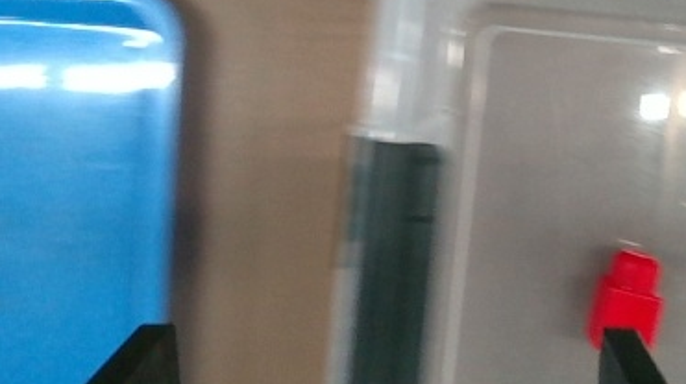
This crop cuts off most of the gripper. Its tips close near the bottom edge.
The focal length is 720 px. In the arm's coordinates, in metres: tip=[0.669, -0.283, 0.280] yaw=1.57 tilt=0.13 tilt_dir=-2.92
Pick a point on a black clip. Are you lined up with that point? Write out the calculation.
Black clip: pixel (385, 333)
Where the gripper would land: (415, 270)
Error right in the image ≈ -0.012 m
Error up in the image ≈ -0.024 m
Image right, in the arm's axes = (cos(yaw), sin(yaw)) = (cos(1.57), sin(1.57)) = (0.001, 1.000)
Image up, in the arm's axes = (-sin(yaw), cos(yaw)) = (-1.000, 0.001)
Move = error right · image right + error up · image up = -0.012 · (0.001, 1.000) + (-0.024) · (-1.000, 0.001) = (0.024, -0.012) m
Goal = tip + move = (0.669, -0.283) + (0.024, -0.012) = (0.693, -0.295) m
Length of the move = √(0.024² + (-0.012)²) = 0.027 m
Lined up (within 0.02 m)? 0.027 ≥ 0.02, so no
